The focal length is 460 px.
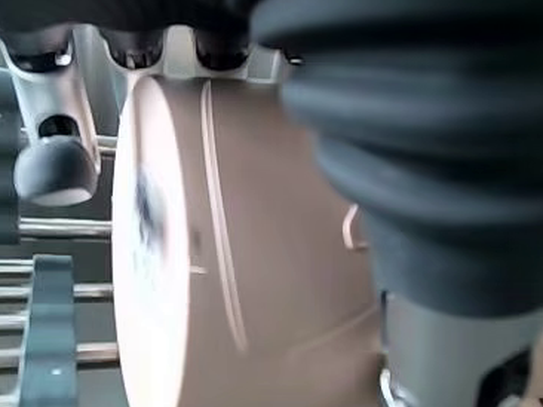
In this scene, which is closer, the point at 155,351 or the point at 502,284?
the point at 502,284

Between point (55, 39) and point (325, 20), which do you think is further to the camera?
point (55, 39)

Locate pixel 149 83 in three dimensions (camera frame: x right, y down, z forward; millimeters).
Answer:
(-26, -26, 99)

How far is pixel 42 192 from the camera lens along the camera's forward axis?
0.365 feet

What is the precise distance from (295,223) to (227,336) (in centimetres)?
2.4

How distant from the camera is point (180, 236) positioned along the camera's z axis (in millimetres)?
85

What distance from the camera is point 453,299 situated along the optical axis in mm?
64

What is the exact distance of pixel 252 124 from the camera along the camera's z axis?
0.298ft

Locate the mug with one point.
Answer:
(241,282)

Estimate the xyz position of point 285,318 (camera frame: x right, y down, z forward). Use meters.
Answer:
(0.002, 0.021, 0.084)

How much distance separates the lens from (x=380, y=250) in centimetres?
6.6

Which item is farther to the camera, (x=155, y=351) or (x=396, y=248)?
(x=155, y=351)

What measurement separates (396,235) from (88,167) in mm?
86

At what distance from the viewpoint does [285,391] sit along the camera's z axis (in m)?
0.090

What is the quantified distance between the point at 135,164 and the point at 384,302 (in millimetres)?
66

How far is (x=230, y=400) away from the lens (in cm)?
8.8

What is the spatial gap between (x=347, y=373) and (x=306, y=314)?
0.056 ft

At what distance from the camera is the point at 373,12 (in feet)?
0.164
